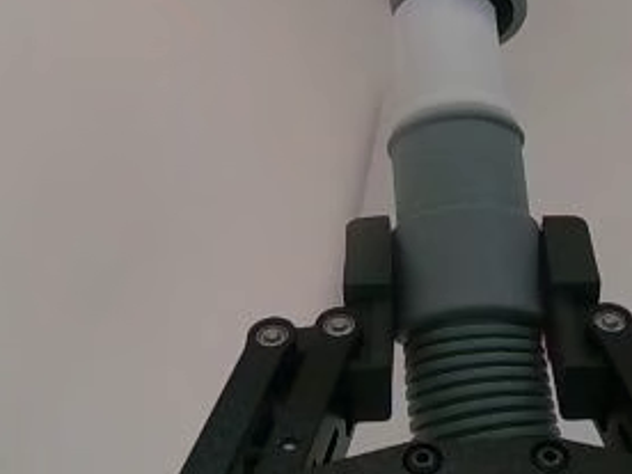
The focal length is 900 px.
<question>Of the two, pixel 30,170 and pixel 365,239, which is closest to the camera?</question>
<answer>pixel 365,239</answer>
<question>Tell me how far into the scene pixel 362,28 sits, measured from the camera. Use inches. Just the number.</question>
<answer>32.5</answer>
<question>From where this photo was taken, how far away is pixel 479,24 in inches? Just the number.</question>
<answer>7.2</answer>
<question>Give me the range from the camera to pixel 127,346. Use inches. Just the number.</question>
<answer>19.1</answer>
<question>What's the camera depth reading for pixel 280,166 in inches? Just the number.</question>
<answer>25.3</answer>
